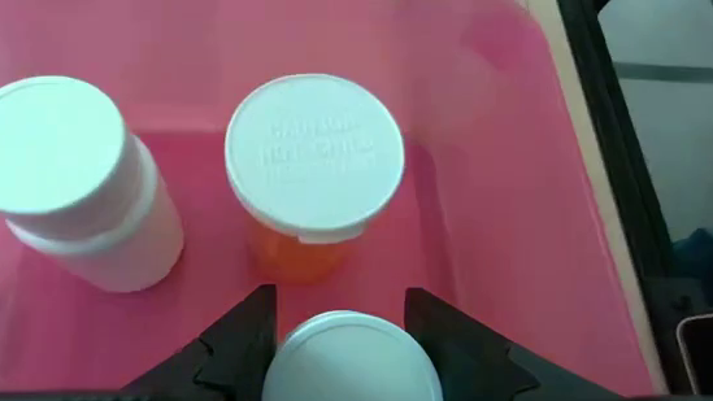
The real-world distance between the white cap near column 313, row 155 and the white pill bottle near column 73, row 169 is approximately 5 centimeters.
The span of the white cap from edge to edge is 4 centimeters.
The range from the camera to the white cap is 10 centimeters.
